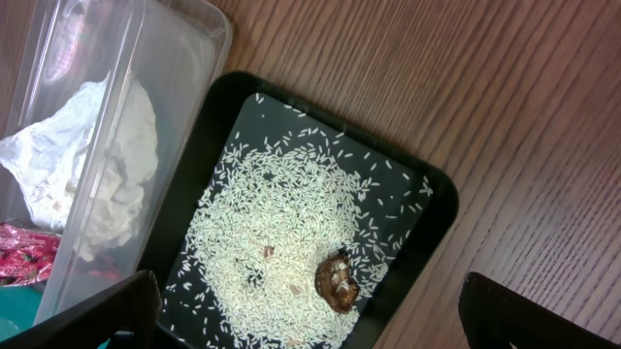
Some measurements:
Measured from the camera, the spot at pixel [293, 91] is 251 mm away.
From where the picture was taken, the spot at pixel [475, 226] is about 231 mm away.
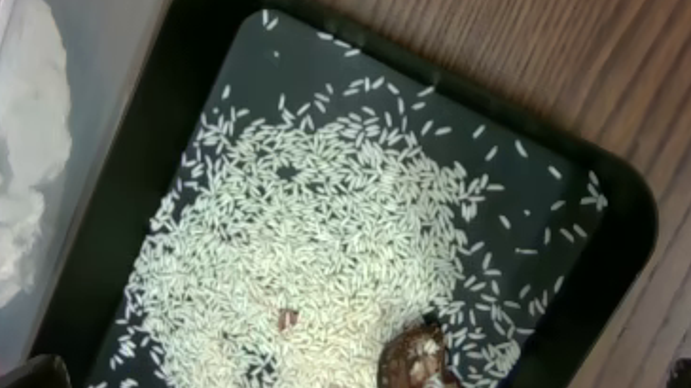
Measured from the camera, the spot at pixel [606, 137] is 229 mm away.
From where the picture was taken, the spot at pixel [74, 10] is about 266 mm away.
